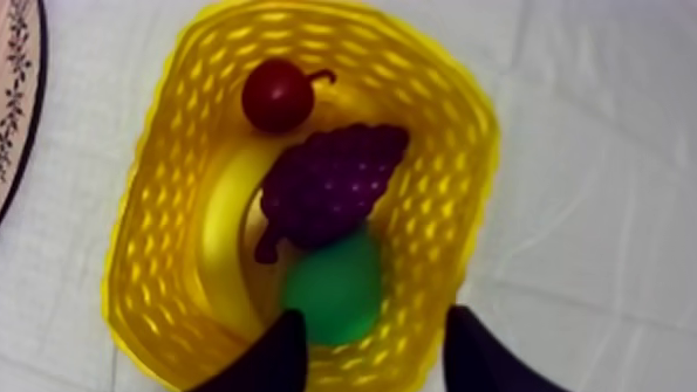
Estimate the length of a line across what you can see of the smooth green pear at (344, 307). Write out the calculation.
True size: about 6.2 cm
Edges: (317, 250), (360, 339)
Size in the image = sqrt((360 - 317)^2 + (339 - 250)^2) = 99 px
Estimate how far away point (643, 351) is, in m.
0.419
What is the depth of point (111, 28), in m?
0.259
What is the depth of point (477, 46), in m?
0.339
